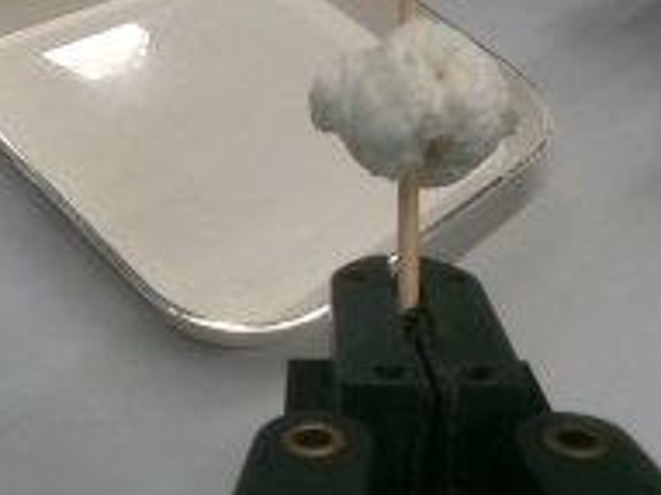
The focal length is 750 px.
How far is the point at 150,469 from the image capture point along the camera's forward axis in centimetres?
15.9

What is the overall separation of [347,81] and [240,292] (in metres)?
0.107

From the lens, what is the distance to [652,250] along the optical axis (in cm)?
24.1

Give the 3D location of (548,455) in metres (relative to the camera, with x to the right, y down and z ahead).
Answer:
(0.020, 0.019, 0.068)

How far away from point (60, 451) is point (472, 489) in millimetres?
108

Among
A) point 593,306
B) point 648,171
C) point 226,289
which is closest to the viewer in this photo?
point 226,289

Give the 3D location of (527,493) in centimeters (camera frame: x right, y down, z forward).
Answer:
(1.8, 2.2, 6.7)

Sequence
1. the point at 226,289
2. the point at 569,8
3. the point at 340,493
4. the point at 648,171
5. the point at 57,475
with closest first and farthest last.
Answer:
the point at 340,493 < the point at 57,475 < the point at 226,289 < the point at 648,171 < the point at 569,8

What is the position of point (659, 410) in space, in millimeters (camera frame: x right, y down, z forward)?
(88, 44, 199)

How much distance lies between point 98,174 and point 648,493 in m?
0.177

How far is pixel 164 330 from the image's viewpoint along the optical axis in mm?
182

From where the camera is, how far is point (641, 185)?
263 mm

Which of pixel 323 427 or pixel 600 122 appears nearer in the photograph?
pixel 323 427

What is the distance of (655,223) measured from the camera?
0.251 meters

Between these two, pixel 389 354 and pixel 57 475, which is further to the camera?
pixel 57 475

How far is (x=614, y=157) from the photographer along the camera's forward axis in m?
0.270

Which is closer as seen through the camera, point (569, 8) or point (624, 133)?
point (624, 133)

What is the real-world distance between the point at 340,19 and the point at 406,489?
22.6 cm

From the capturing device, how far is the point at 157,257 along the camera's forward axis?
194 mm

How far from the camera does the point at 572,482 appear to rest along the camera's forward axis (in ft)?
0.210

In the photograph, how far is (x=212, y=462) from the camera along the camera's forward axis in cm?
16.3

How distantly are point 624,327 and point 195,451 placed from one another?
128mm

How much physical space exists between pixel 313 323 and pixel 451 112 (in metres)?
0.093
